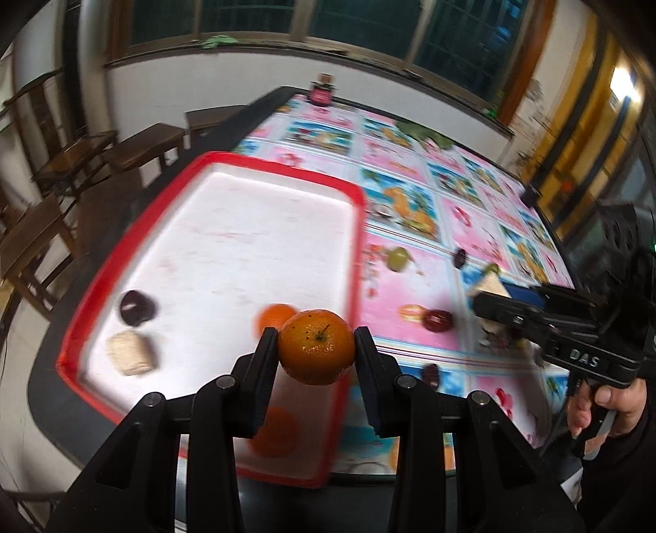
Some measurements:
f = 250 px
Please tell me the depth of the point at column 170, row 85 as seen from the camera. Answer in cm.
107.6 cm.
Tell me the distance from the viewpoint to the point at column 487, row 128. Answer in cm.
109.0 cm.
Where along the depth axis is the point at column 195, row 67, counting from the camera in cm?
100.2 cm.
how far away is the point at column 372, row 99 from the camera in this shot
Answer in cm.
113.8 cm.
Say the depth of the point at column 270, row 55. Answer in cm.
98.4 cm.
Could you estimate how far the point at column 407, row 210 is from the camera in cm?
33.5 cm.
